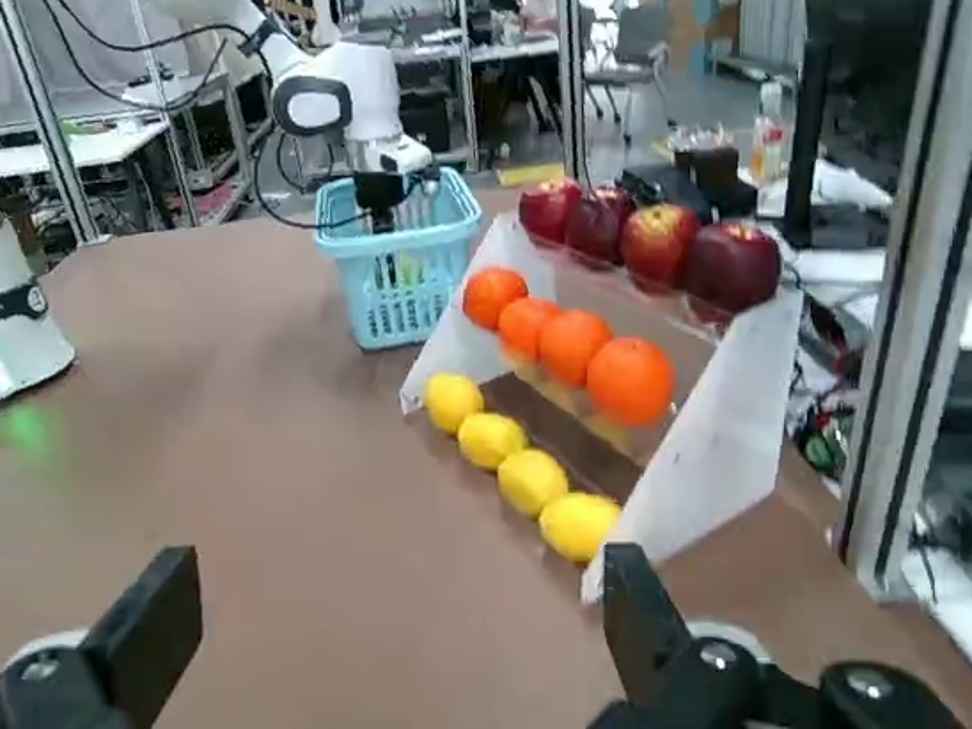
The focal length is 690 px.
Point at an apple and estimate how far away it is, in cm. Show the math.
Position in the image: (658, 233)
Edges: (639, 286), (670, 205)
Apparent span = sqrt((670 - 639)^2 + (286 - 205)^2) = 87 px
Actual span: about 7.8 cm
Distance = focal length * actual span / apparent span = 690 * 7.8 / 87 = 61.9 cm
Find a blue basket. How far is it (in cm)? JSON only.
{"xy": [401, 275], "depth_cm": 93.2}
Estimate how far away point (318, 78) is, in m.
0.88
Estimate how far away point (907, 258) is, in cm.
44.6
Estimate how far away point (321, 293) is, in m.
1.21
